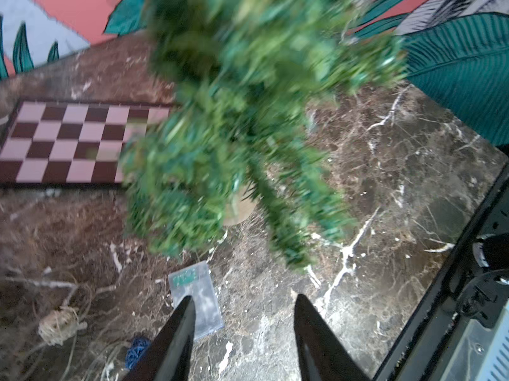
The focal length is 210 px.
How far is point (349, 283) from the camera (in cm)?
31.0
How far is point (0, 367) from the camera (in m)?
0.236
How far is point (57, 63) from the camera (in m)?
0.416
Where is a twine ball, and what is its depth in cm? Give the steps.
Location: (57, 323)
Opposite edges: (51, 311), (69, 338)
Apparent span = √((69 − 51)² + (338 − 311)²) = 32 px
Real span ≈ 3.5 cm
Distance = focal length × real span / apparent span = 210 × 3.5 / 32 = 23.0 cm
